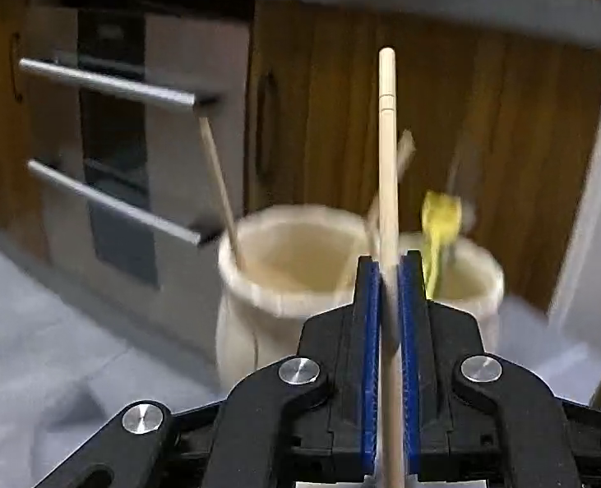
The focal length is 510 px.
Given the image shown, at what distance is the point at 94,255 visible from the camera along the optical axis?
1017 millimetres

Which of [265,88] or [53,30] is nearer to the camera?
[265,88]

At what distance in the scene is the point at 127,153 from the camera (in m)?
0.824

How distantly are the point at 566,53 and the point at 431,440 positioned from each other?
0.490m

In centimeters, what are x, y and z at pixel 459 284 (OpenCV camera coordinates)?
(10.0, 2.8, 31.5)

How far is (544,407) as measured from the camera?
0.069m

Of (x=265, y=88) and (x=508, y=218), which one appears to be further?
(x=265, y=88)

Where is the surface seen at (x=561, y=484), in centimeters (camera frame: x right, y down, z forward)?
(3.2, 3.4, 5.5)

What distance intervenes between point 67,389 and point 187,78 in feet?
2.287

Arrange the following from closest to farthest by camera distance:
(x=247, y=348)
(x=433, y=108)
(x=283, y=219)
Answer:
(x=247, y=348), (x=283, y=219), (x=433, y=108)

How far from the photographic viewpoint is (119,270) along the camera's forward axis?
0.987 meters

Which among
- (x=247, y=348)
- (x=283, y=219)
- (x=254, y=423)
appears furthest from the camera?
(x=283, y=219)

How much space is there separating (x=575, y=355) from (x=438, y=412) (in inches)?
15.17

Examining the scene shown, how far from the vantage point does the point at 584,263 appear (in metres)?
0.413

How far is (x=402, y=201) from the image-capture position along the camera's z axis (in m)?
0.620

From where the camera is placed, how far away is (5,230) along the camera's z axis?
1.245 m

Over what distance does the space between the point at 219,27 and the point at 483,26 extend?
0.350m

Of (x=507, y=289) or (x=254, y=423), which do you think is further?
(x=507, y=289)

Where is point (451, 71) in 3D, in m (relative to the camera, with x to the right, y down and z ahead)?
(0.161, -0.185, 0.504)

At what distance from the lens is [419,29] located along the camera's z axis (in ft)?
1.646

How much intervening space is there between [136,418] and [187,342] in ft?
3.032

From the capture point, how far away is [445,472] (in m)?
0.071

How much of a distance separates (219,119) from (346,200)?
21.4 cm
